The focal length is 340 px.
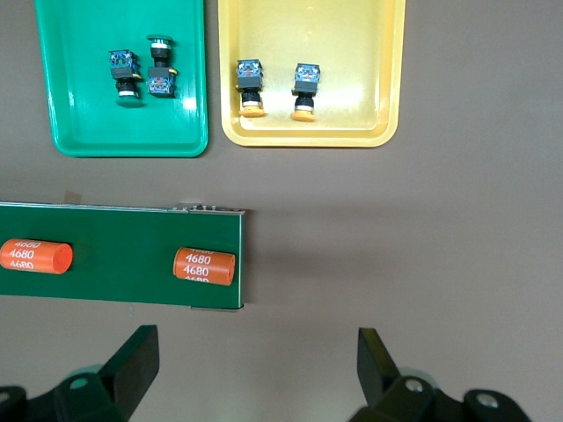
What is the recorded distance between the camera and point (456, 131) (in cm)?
52.9

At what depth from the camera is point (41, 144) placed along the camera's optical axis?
1.868ft

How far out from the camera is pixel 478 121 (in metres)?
0.53

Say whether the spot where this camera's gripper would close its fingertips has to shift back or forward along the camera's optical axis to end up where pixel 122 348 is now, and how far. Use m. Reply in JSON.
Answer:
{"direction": "back", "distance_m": 0.037}

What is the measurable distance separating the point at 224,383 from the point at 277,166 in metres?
0.42

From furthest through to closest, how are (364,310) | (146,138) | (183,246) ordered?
1. (364,310)
2. (146,138)
3. (183,246)

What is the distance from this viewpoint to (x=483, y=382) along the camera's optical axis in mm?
608

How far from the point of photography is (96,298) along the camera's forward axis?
1.767 feet

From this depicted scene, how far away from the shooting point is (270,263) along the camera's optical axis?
587 millimetres

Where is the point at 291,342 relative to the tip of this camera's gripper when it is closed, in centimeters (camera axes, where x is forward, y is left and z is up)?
(45.0, -2.5, -17.5)

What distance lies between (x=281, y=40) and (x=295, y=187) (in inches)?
8.93

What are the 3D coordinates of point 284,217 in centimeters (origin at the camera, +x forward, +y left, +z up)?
(57.1, -0.1, -0.8)

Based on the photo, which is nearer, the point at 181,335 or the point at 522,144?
the point at 522,144

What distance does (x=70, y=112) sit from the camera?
1.818ft

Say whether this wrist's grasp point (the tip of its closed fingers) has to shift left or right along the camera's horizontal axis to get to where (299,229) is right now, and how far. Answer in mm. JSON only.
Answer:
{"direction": "right", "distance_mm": 37}

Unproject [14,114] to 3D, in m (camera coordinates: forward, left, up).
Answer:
(0.562, 0.449, 0.163)

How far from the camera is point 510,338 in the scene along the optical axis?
1.935 ft

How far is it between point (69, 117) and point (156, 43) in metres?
0.20

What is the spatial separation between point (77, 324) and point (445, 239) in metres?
0.68

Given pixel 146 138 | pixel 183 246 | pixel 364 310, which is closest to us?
pixel 183 246

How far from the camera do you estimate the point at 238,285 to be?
532mm

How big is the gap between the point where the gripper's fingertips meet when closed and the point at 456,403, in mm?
88

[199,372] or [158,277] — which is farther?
[199,372]

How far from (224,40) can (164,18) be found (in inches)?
4.37

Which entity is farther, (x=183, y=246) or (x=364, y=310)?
(x=364, y=310)

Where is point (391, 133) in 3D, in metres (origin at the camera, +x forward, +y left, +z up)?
(0.512, -0.163, 0.120)

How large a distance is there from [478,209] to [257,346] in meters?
0.45
